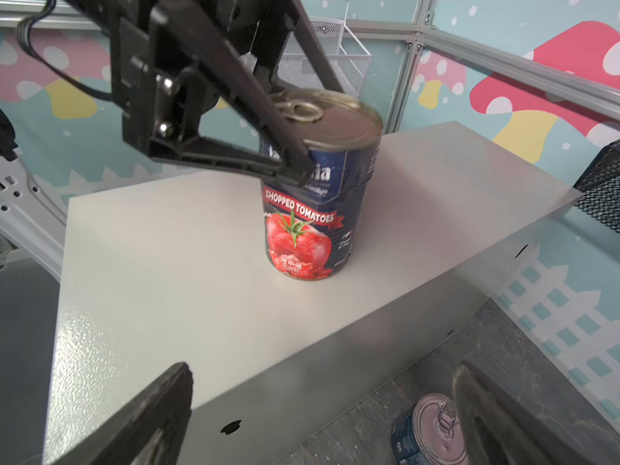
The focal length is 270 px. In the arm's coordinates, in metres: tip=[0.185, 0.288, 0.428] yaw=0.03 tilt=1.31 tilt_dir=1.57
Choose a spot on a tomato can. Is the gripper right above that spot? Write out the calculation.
Tomato can: at (310, 215)
Going straight down, the gripper lands at: (302, 435)
Offset right in the picture ~ -0.006 m (measured parallel to the ground, though from here the point appears right of the landing spot)
Offset up in the picture ~ 0.088 m
Picture right, in the arm's axes = (cos(yaw), sin(yaw)) = (cos(0.03), sin(0.03)) = (1.000, 0.030)
Picture up, in the arm's axes = (-sin(yaw), cos(yaw)) = (-0.030, 1.000)
Move = offset right * picture right + offset up * picture up = -0.006 * (1.000, 0.030) + 0.088 * (-0.030, 1.000) = (-0.009, 0.088) m
Target = tip + move = (0.185, 0.288) + (-0.009, 0.088) = (0.176, 0.376) m
Distance to move = sqrt((-0.009)**2 + 0.088**2) = 0.088 m
Lined up (within 0.02 m)? 0.088 >= 0.02, so no
